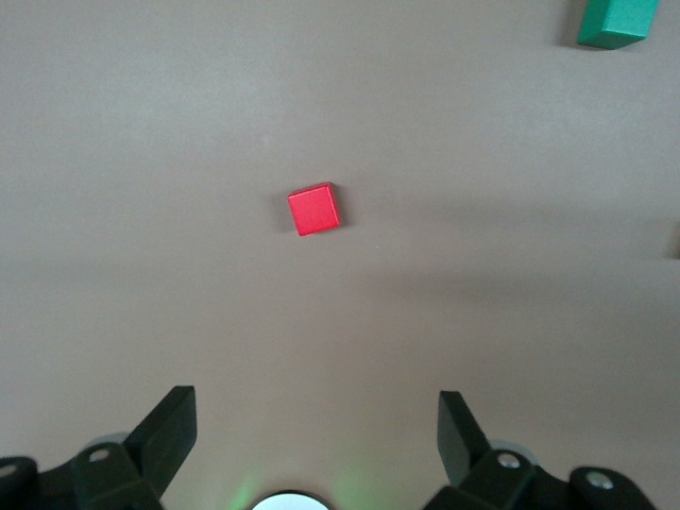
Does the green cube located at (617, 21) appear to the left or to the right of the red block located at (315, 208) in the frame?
right
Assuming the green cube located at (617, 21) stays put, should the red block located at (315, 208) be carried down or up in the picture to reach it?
up
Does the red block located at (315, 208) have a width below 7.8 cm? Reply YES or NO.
YES.
